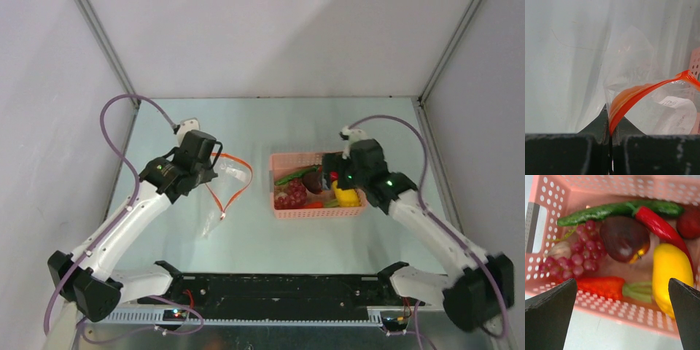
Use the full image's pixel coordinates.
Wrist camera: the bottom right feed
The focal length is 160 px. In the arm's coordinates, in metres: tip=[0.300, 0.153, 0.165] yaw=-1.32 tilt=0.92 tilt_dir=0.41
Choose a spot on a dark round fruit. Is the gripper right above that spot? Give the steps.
Dark round fruit: at (623, 237)
Going straight down, the gripper lands at: (638, 273)
Gap right in the picture: about -0.016 m
Gap up in the picture: about 0.058 m
Picture right, in the arm's axes = (cos(yaw), sin(yaw)) = (cos(-1.32), sin(-1.32)) = (0.248, -0.969)
Picture up, in the arm's axes = (-sin(yaw), cos(yaw)) = (0.969, 0.248)
Move = gap right * picture right + gap up * picture up = -0.016 * (0.248, -0.969) + 0.058 * (0.969, 0.248) = (0.052, 0.030) m
New position = tip + move = (0.300, 0.153) + (0.052, 0.030) = (0.352, 0.183) m
Distance to move = sqrt(0.052^2 + 0.030^2) = 0.060 m
Lined up (within 0.02 m)? 0.060 >= 0.02, so no
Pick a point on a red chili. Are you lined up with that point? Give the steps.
Red chili: at (658, 225)
Going straight down, the gripper lands at: (638, 273)
Gap right in the picture: about 0.036 m
Gap up in the picture: about 0.079 m
Picture right, in the arm's axes = (cos(yaw), sin(yaw)) = (cos(-1.32), sin(-1.32)) = (0.248, -0.969)
Picture up, in the arm's axes = (-sin(yaw), cos(yaw)) = (0.969, 0.248)
Move = gap right * picture right + gap up * picture up = 0.036 * (0.248, -0.969) + 0.079 * (0.969, 0.248) = (0.085, -0.015) m
New position = tip + move = (0.300, 0.153) + (0.085, -0.015) = (0.385, 0.138) m
Distance to move = sqrt(0.085^2 + (-0.015)^2) = 0.086 m
Lined up (within 0.02 m)? 0.086 >= 0.02, so no
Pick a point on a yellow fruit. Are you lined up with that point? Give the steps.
Yellow fruit: at (669, 269)
Going straight down, the gripper lands at: (638, 273)
Gap right in the picture: about 0.052 m
Gap up in the picture: about 0.009 m
Picture right, in the arm's axes = (cos(yaw), sin(yaw)) = (cos(-1.32), sin(-1.32)) = (0.248, -0.969)
Picture up, in the arm's axes = (-sin(yaw), cos(yaw)) = (0.969, 0.248)
Move = gap right * picture right + gap up * picture up = 0.052 * (0.248, -0.969) + 0.009 * (0.969, 0.248) = (0.022, -0.048) m
New position = tip + move = (0.300, 0.153) + (0.022, -0.048) = (0.322, 0.105) m
Distance to move = sqrt(0.022^2 + (-0.048)^2) = 0.053 m
Lined up (within 0.02 m)? 0.053 >= 0.02, so no
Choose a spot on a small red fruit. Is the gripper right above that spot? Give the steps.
Small red fruit: at (692, 222)
Going straight down, the gripper lands at: (638, 273)
Gap right in the picture: about 0.086 m
Gap up in the picture: about 0.080 m
Picture right, in the arm's axes = (cos(yaw), sin(yaw)) = (cos(-1.32), sin(-1.32)) = (0.248, -0.969)
Picture up, in the arm's axes = (-sin(yaw), cos(yaw)) = (0.969, 0.248)
Move = gap right * picture right + gap up * picture up = 0.086 * (0.248, -0.969) + 0.080 * (0.969, 0.248) = (0.099, -0.063) m
New position = tip + move = (0.300, 0.153) + (0.099, -0.063) = (0.399, 0.090) m
Distance to move = sqrt(0.099^2 + (-0.063)^2) = 0.117 m
Lined up (within 0.02 m)? 0.117 >= 0.02, so no
